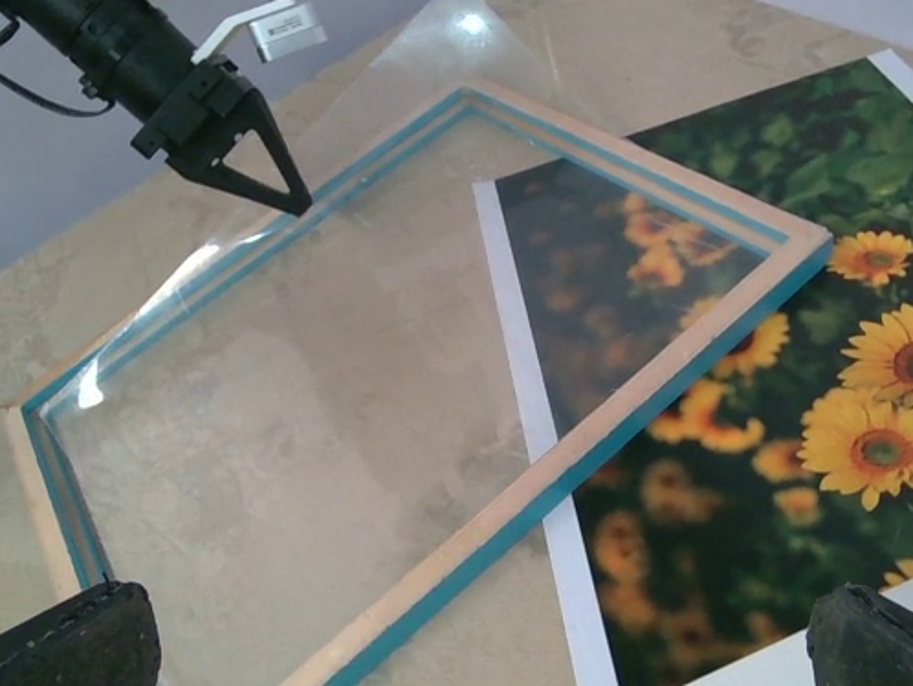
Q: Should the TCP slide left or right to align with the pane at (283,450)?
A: Left.
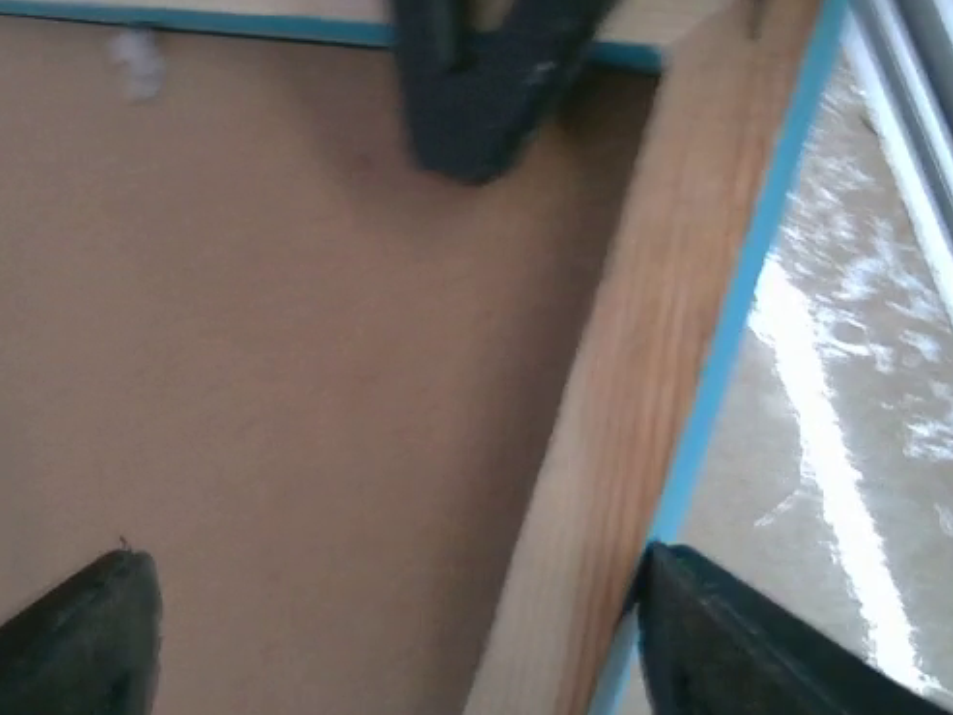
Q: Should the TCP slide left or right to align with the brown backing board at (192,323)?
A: Left.
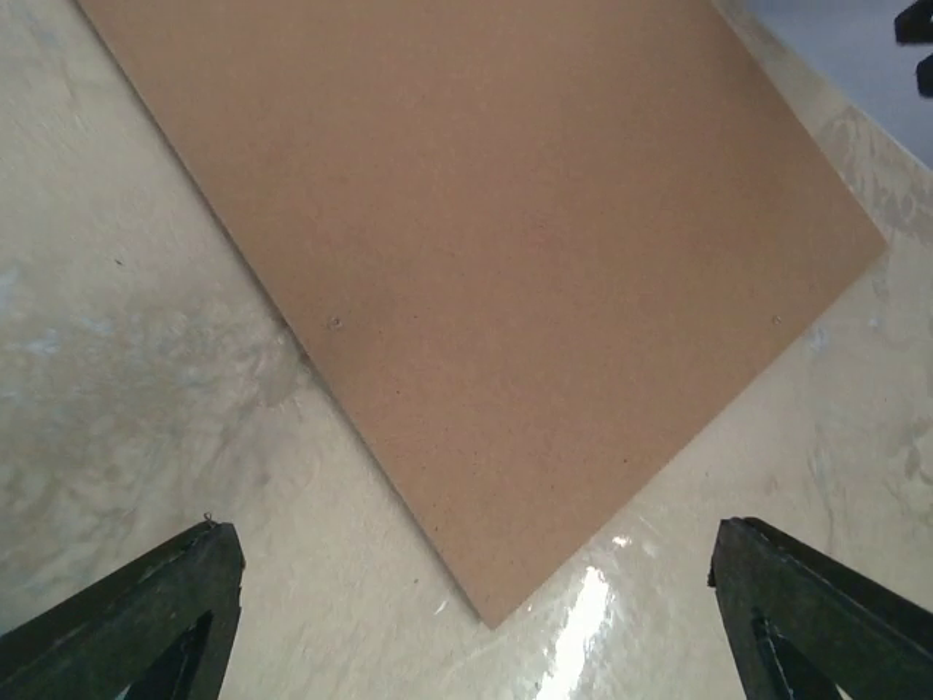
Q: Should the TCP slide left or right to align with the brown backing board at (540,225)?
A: Right.
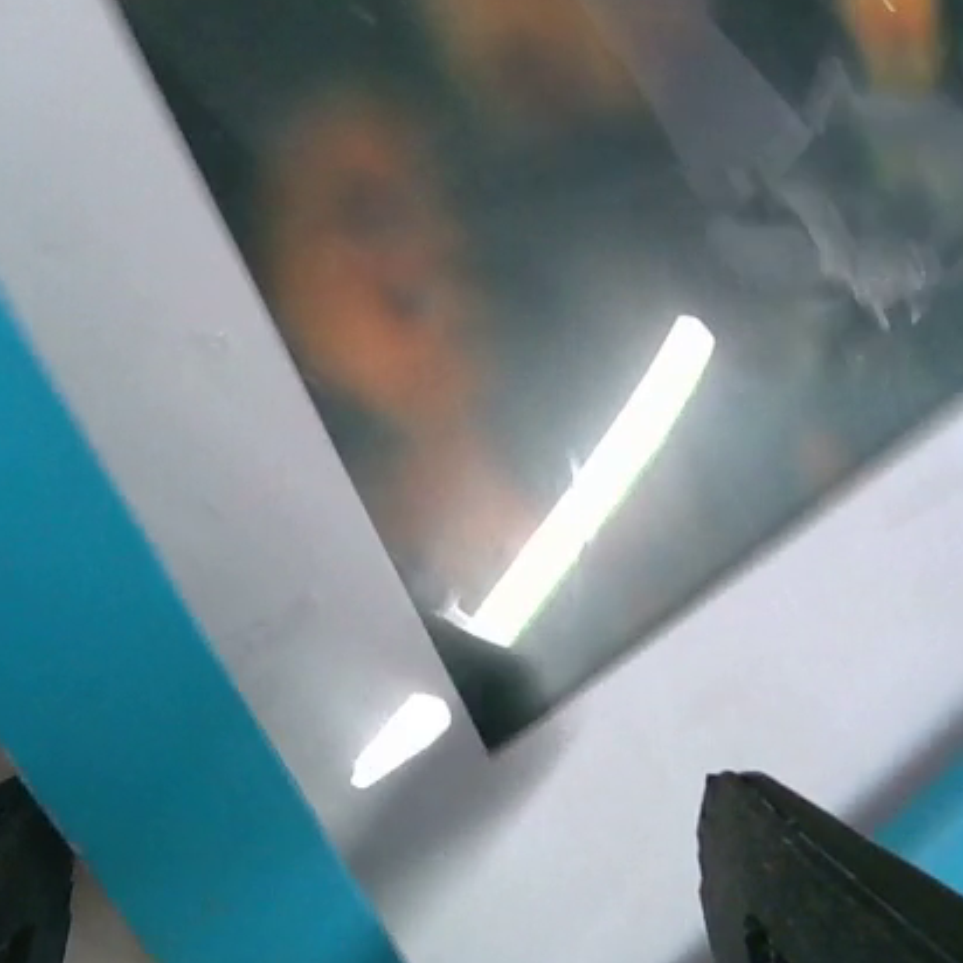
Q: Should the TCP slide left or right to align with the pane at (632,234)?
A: Right.
